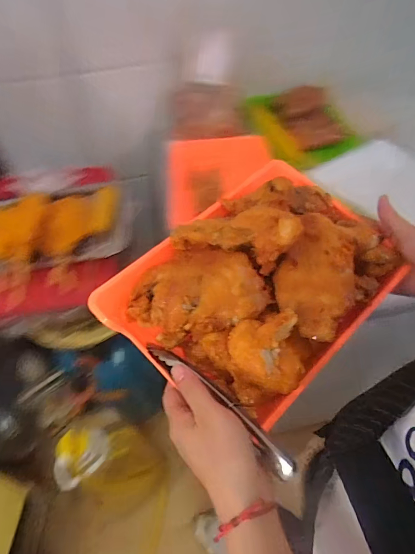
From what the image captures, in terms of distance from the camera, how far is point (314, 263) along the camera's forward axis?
0.338m

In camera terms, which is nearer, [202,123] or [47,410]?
[202,123]

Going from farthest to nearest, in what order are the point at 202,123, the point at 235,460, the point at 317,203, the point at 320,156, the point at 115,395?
the point at 115,395
the point at 202,123
the point at 320,156
the point at 317,203
the point at 235,460

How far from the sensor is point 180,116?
850 mm

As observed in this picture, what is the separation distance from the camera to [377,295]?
36.9 cm

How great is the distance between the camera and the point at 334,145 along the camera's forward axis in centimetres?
80.2

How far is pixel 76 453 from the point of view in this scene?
832 millimetres

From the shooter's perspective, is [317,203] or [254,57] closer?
[317,203]

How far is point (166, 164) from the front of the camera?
0.879 meters

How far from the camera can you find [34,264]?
630mm

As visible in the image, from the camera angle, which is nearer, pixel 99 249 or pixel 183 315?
pixel 183 315

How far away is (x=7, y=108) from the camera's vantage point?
0.843 m

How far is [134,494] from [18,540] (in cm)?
34.0

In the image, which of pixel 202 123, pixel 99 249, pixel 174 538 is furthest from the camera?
pixel 174 538

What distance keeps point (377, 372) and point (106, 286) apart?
702mm

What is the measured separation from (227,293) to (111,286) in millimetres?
123

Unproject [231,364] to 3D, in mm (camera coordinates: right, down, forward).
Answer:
(21, 75, 307)

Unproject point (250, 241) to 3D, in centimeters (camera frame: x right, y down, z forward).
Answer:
(4.0, -3.3, 32.6)

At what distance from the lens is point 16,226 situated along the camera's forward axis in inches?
25.23

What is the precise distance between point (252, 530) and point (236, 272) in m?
0.199

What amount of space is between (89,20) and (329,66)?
0.651 metres

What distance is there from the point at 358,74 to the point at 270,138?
1.027 ft

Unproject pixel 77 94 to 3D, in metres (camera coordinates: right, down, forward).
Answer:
(-0.312, -0.438, 0.851)
